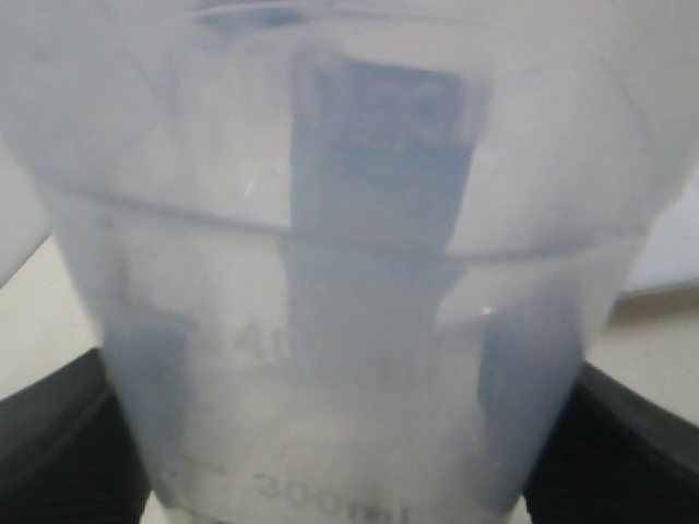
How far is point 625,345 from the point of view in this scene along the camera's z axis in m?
0.162

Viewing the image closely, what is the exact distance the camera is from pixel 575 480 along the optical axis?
0.089 m

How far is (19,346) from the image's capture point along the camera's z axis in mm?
349

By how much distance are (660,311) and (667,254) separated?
0.024 m

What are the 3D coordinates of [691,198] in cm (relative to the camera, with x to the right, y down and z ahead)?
(12.3, -1.4, 19.4)

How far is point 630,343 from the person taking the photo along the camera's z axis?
16.2 centimetres

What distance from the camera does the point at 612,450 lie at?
79 millimetres

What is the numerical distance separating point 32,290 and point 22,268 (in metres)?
0.065

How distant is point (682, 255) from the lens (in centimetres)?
17.7

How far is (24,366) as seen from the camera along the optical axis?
325 mm

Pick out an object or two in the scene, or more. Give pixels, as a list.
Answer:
- container [350, 274]

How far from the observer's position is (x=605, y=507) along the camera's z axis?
82 millimetres

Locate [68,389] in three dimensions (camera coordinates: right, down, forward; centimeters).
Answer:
(-4.2, 2.3, 8.2)
